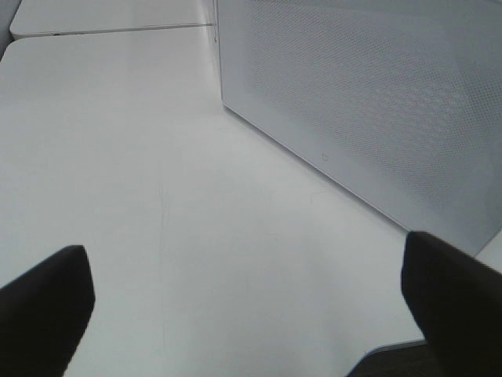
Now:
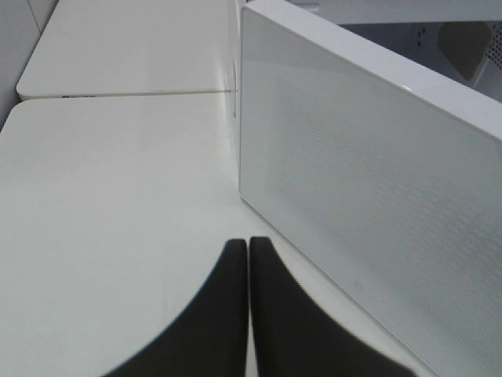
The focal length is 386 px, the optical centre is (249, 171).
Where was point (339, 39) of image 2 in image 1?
out of view
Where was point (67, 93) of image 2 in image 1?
[57, 31]
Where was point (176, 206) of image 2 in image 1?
[165, 116]
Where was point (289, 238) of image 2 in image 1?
[267, 134]
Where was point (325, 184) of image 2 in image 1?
[291, 63]
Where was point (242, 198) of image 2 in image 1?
[224, 105]
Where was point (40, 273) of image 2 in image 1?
[46, 170]
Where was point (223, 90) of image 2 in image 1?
[204, 24]
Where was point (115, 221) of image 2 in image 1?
[110, 129]
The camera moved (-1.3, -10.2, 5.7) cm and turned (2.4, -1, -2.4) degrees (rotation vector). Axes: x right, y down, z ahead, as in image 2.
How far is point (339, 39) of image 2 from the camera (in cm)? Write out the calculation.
Match in image 1: out of view, so can't triangulate
Estimated depth ~ 26.6 cm
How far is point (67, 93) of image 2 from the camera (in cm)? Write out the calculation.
Match in image 1: (57, 31)
Lens distortion: small
With the camera's turn undone = (57, 31) rotated by (-2.4, 1, 2.4) degrees = (74, 43)
Disparity in y = 43 - 93 = -50 px
Pixels from centre = 43 - 171 = -128 px
Depth = (focal length * move down - pixels from centre * move ahead) / disparity = (386 * (-10.2) - (-128) * 5.7) / (-50) = (-3937.2 - (-729.6)) / (-50) = -3207.6 / (-50) = 64.2 cm
